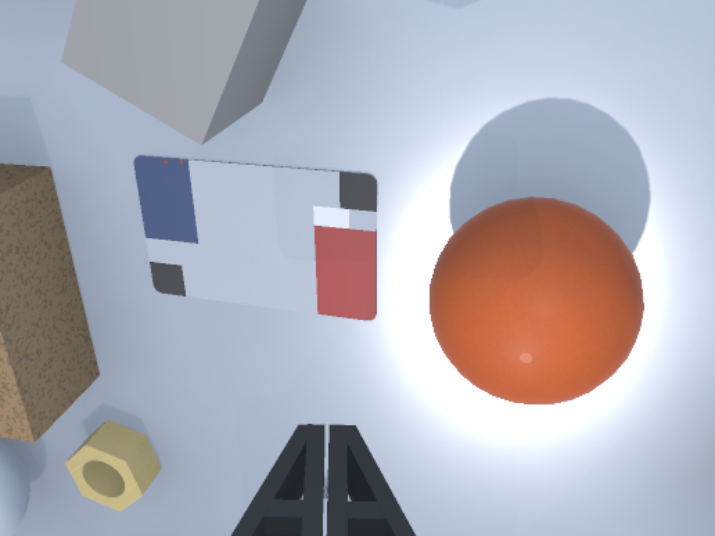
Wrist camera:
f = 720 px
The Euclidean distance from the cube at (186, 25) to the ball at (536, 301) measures 107 millimetres.
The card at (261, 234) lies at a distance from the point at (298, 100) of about 49 millimetres.
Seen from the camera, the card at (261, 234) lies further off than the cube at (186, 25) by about 72 millimetres.
